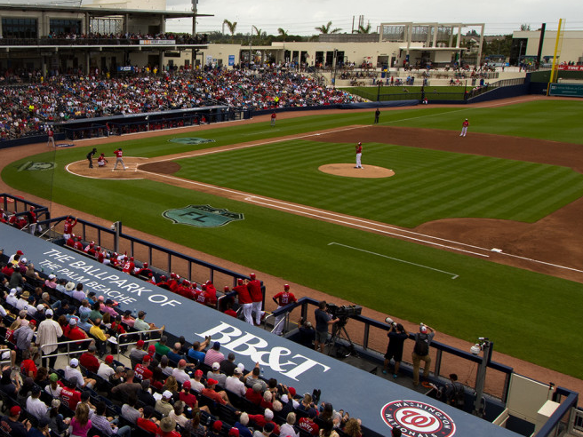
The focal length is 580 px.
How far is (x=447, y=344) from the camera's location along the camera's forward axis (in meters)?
14.5

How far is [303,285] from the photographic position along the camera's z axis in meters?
17.7

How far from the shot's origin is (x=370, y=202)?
87.3 feet

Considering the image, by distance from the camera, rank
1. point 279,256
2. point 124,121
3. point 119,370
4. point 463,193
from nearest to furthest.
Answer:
1. point 119,370
2. point 279,256
3. point 463,193
4. point 124,121

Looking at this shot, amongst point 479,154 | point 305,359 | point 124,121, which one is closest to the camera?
point 305,359

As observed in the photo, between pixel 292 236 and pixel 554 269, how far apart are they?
8931 mm

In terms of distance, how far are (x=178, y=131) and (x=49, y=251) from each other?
31807mm

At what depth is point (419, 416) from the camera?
10.1 meters

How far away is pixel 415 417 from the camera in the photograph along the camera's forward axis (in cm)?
999

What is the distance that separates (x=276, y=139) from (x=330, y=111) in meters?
21.3

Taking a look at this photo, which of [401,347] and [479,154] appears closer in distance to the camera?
[401,347]

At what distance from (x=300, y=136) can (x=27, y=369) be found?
125ft

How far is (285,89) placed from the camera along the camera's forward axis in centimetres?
6751

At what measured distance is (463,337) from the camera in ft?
49.0

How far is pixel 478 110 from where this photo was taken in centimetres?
6588

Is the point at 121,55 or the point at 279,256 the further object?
the point at 121,55

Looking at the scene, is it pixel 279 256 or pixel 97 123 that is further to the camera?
pixel 97 123

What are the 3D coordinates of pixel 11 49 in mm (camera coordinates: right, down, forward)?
(-22693, -13702, 44933)

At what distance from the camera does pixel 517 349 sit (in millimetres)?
14476

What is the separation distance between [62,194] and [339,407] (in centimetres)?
2072

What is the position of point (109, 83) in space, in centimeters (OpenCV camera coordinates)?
(-1680, -1245, 5199)

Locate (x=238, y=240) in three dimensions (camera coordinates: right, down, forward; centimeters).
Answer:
(-197, 80, 2136)

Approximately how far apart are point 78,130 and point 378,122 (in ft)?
87.9
